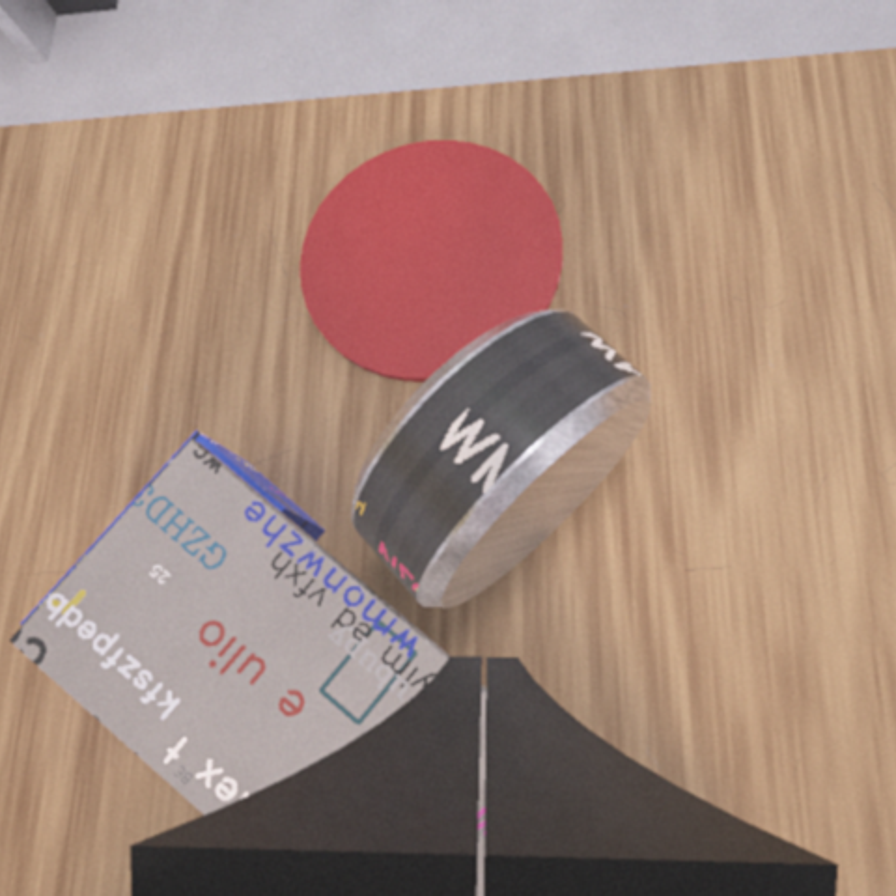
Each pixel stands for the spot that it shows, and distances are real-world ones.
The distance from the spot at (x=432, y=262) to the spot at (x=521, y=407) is 0.123 m.
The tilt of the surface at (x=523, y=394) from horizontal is 13 degrees.
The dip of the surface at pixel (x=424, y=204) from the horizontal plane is 0 degrees.
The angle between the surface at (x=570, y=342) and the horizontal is 42 degrees.
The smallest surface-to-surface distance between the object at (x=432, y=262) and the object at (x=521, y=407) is 0.024 m.
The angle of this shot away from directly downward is 19 degrees.
